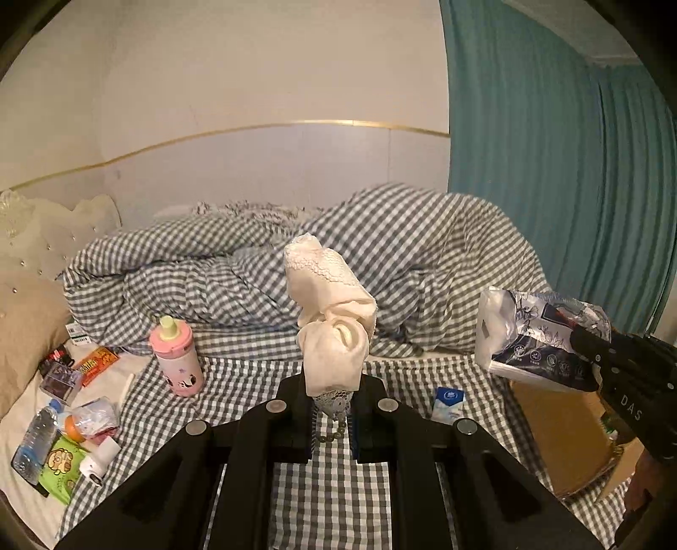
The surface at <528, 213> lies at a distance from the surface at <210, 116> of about 2.01m.
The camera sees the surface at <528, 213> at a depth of 1.32m.
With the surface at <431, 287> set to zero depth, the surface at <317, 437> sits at -0.10m.
